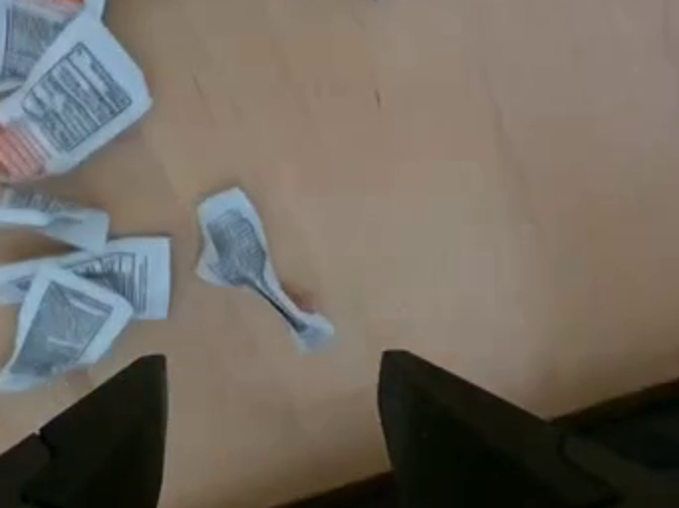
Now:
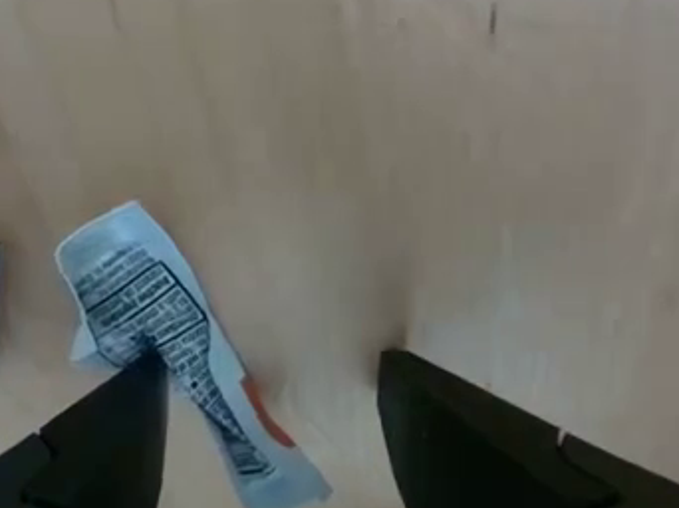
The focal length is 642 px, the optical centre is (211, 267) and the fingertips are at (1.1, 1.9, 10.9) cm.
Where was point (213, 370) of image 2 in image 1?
[266, 278]
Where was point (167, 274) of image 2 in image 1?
[248, 225]
